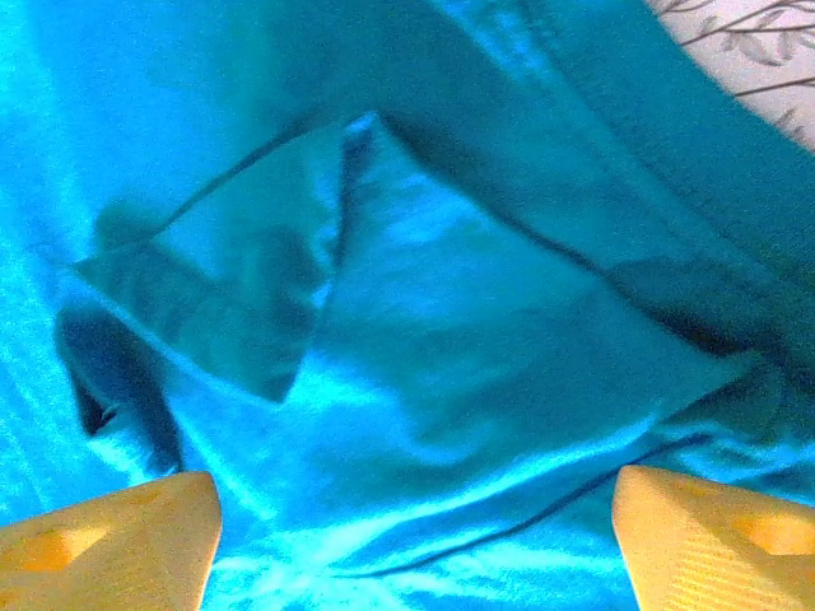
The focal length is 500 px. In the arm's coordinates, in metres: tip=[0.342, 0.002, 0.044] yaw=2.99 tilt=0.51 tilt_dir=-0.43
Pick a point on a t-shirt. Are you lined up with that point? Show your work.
T-shirt: pixel (446, 320)
Where the gripper would land: (479, 414)
Error right in the image ~ -0.009 m
Error up in the image ~ 0.023 m
Image right, in the arm's axes = (cos(yaw), sin(yaw)) = (cos(2.99), sin(2.99)) = (-0.989, 0.151)
Image up, in the arm's axes = (-sin(yaw), cos(yaw)) = (-0.151, -0.989)
Move = error right * image right + error up * image up = -0.009 * (-0.989, 0.151) + 0.023 * (-0.151, -0.989) = (0.005, -0.024) m
Goal = tip + move = (0.342, 0.002) + (0.005, -0.024) = (0.347, -0.022) m
Distance to move = sqrt(0.005**2 + (-0.024)**2) = 0.025 m
Lined up (within 0.02 m)? 0.025 >= 0.02, so no
